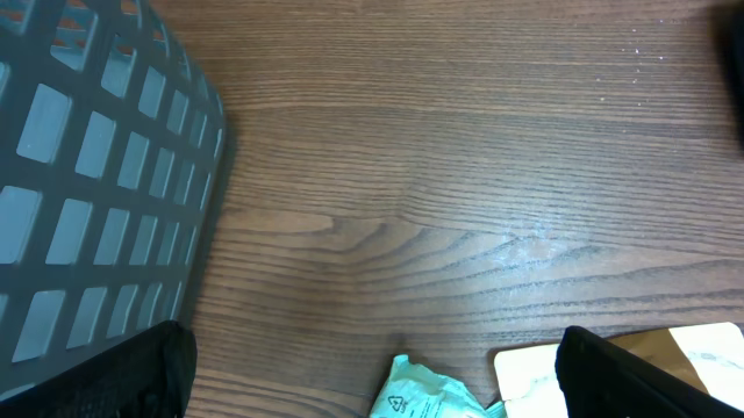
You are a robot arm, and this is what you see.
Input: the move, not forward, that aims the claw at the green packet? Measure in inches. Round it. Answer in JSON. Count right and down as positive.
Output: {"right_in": 1, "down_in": 5}
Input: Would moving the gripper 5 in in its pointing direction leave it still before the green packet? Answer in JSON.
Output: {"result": false}
